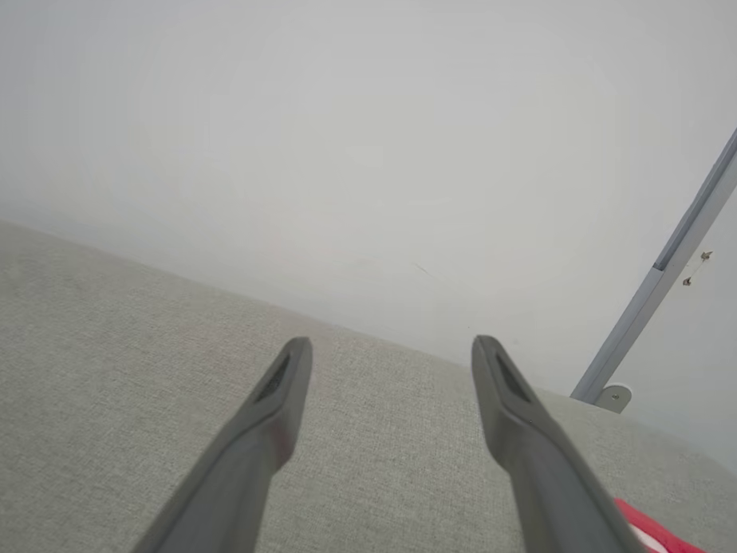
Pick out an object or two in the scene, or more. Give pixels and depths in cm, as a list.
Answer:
- grey metal rail [718,191]: 40.9 cm
- small round bracket [610,396]: 55.4 cm

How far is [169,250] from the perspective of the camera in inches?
23.25

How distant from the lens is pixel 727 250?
449 millimetres

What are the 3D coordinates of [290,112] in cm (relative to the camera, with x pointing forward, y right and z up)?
(47.6, -9.0, 18.9)

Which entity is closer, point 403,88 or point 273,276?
point 403,88

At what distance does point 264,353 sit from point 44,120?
1.631ft

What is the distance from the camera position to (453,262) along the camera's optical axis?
501 millimetres

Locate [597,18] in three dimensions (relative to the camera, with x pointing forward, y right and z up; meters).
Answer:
(0.375, 0.214, 0.242)

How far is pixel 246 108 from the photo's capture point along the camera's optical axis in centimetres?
48.7

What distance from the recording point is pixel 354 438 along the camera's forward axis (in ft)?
0.858

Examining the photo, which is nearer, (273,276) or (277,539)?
(277,539)

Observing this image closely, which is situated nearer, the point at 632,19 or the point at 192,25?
the point at 632,19

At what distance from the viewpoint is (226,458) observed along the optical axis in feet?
0.229

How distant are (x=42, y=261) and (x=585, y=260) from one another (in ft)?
1.927

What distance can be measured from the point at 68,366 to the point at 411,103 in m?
0.396

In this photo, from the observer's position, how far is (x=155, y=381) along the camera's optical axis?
0.277m

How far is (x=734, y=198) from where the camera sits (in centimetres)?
42.4

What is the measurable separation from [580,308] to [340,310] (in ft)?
1.044
